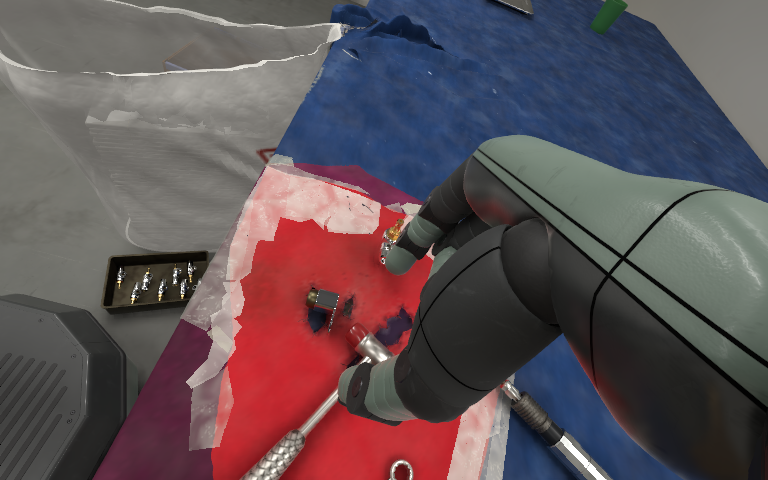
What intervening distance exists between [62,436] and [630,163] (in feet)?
4.249

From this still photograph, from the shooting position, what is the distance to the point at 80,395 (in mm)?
724

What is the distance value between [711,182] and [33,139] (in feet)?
7.040

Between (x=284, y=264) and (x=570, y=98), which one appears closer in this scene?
(x=284, y=264)

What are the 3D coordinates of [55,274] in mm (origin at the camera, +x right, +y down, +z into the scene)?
(-1001, 105, 1071)

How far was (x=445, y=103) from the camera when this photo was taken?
69.5 centimetres

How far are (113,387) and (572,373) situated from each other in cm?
92.5

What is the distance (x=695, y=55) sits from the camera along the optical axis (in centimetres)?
138.5

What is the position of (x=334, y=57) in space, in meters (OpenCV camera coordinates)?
(-0.095, -0.350, 0.674)

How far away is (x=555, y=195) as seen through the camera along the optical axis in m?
0.088

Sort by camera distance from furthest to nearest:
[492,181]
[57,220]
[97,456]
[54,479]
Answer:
[57,220]
[97,456]
[54,479]
[492,181]

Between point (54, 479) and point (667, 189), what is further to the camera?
point (54, 479)

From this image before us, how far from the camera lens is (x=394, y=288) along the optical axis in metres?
0.417

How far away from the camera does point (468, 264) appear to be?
0.096 metres

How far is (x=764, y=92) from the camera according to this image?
1097 millimetres

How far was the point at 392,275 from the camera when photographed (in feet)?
1.398

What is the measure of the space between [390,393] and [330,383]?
23.3cm

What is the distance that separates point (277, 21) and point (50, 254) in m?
1.890

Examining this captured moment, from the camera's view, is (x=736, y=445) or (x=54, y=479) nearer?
(x=736, y=445)

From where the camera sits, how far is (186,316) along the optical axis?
336mm

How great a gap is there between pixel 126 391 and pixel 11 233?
2.406 feet

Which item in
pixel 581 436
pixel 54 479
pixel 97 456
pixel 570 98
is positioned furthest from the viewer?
pixel 570 98

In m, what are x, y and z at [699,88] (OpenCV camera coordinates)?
(1.121, -0.538, 1.249)
